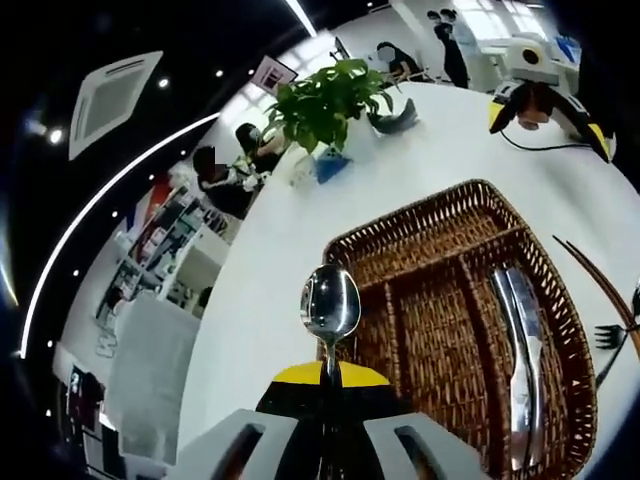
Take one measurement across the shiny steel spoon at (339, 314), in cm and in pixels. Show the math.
Physical size ~ 3.8 cm
Endpoints: (308, 330), (360, 305)
Size in the image = sqrt((360 - 308)**2 + (330 - 305)**2) = 58 px
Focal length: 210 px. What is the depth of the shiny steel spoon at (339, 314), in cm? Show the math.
Depth = focal length * physical size / size in the image = 210 * 3.8 / 58 = 13.8 cm
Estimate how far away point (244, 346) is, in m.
0.376
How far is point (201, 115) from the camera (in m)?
3.245
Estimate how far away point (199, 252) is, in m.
2.233
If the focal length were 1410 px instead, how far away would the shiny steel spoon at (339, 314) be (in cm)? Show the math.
Depth = focal length * physical size / size in the image = 1410 * 3.8 / 58 = 92.4 cm
